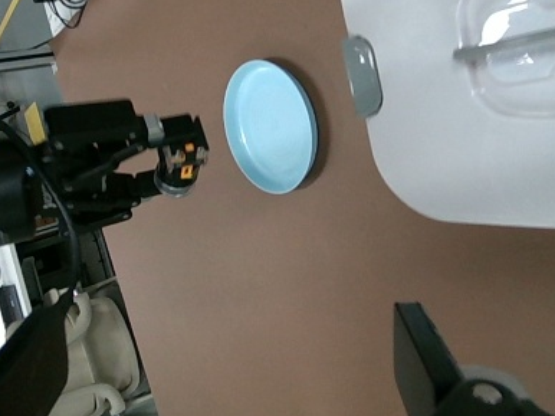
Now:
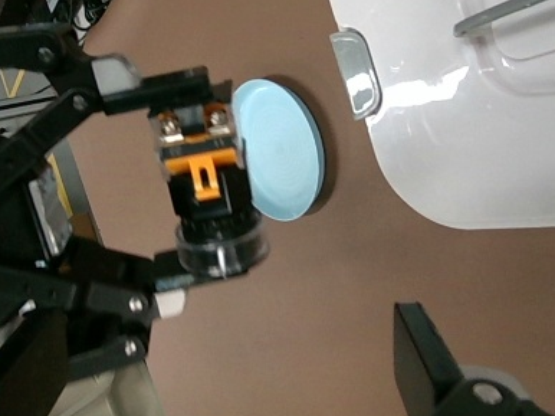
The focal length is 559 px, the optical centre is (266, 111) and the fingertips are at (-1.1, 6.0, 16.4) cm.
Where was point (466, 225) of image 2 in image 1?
[444, 217]
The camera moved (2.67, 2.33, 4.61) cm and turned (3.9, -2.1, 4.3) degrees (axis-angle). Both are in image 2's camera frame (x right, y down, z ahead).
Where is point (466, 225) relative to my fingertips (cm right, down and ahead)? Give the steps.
Same point in image 1: (444, 217)
Lens distortion: small
With the camera's turn undone = (444, 217) rotated by (-3.9, 2.1, -4.3) degrees = (479, 244)
Shift in y = 244 - 225 = 19 px
Pixels from centre = 244 - 111 = 133 px
Depth = (focal length * move down - pixels from centre * move ahead) / shift = (559 * 2.33 - 133 * 4.61) / 19 = (1302.47 - 613.13) / 19 = 689.34 / 19 = 36.3 cm
Right of the camera = (x - centre x) * depth / focal length = (466 - 266) * 36.3 / 559 = 13.0 cm
Down from the camera = (y - centre y) * depth / focal length = (225 - 111) * 36.3 / 559 = 7.4 cm
From the fingertips = (right, down, depth) - fingertips = (13.0, 7.4, 36.3) - (-1.1, 6.0, 16.4) = (14.1, 1.4, 19.9) cm
Between the fingers? no
